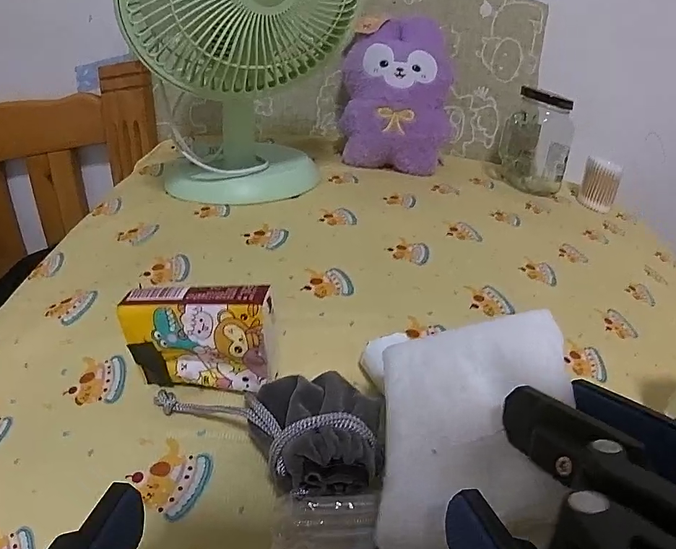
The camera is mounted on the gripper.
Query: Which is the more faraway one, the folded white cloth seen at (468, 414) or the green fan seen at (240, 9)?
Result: Farther: the green fan
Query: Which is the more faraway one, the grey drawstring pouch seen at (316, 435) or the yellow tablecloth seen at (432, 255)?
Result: Farther: the yellow tablecloth
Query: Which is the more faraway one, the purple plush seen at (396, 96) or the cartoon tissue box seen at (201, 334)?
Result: Farther: the purple plush
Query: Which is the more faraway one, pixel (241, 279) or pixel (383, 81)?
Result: Farther: pixel (383, 81)
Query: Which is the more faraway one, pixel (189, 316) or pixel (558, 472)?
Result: Farther: pixel (189, 316)
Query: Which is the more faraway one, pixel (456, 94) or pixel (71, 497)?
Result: Farther: pixel (456, 94)
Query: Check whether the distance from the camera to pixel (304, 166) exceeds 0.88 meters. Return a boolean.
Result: false
